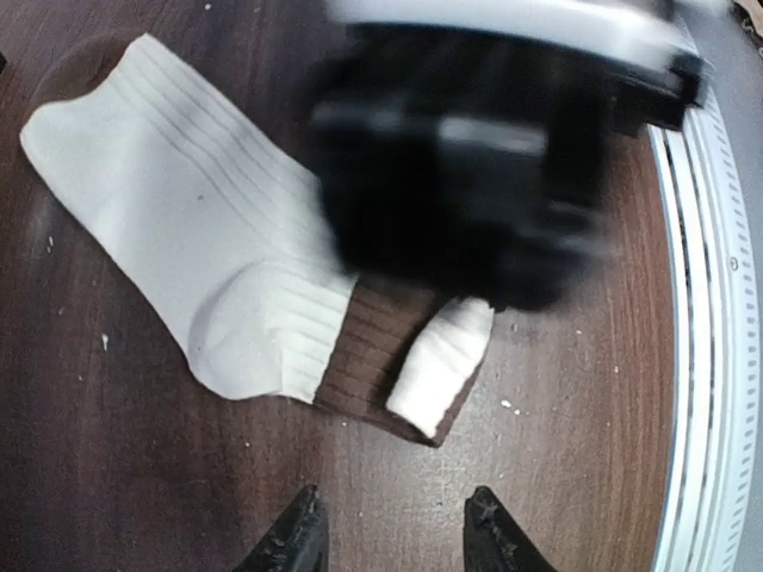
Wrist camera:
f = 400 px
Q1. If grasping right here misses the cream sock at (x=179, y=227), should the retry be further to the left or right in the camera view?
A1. left

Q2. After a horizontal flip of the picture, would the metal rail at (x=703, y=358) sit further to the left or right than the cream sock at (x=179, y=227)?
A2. left

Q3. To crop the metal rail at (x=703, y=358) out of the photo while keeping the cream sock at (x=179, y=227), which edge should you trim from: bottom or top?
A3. bottom

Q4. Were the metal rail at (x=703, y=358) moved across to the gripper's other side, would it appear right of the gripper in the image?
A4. no

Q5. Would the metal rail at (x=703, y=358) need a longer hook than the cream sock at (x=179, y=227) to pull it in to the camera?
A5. yes

